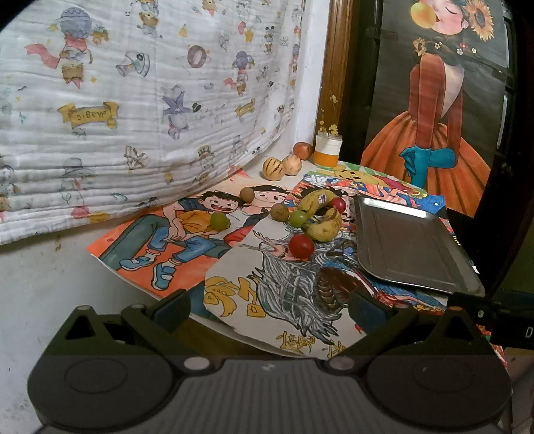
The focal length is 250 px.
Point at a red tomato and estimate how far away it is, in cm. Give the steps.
Position in the image: (301, 246)
Edge pixels: (289, 241), (313, 253)
Apparent span = √((313 − 289)² + (253 − 241)²) = 27 px
Real span ≈ 3.2 cm
Distance from the camera = focal length × real span ÷ apparent span = 250 × 3.2 ÷ 27 = 29.6 cm
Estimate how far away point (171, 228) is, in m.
0.32
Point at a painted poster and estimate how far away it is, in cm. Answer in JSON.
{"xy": [434, 117], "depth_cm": 75.4}
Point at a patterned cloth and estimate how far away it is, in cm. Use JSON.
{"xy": [134, 100], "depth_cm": 21.9}
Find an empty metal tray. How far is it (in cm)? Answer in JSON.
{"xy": [407, 244], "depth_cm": 36.6}
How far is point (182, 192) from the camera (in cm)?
35.9
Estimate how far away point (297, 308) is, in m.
0.22
